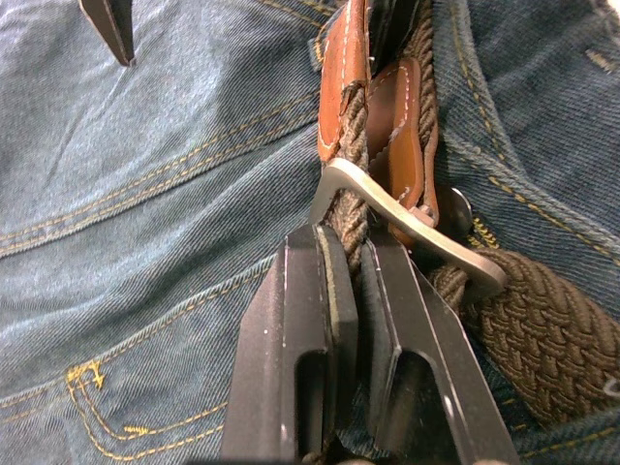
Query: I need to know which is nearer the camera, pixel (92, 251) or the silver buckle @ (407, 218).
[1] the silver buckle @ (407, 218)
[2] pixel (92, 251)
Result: 1
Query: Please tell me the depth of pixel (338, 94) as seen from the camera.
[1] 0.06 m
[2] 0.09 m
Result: 2
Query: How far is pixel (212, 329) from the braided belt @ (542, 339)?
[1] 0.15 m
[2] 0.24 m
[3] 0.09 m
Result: 3
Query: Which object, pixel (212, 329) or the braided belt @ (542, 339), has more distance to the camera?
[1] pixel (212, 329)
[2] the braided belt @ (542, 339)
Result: 1
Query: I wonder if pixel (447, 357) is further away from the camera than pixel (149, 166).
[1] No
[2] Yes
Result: 1
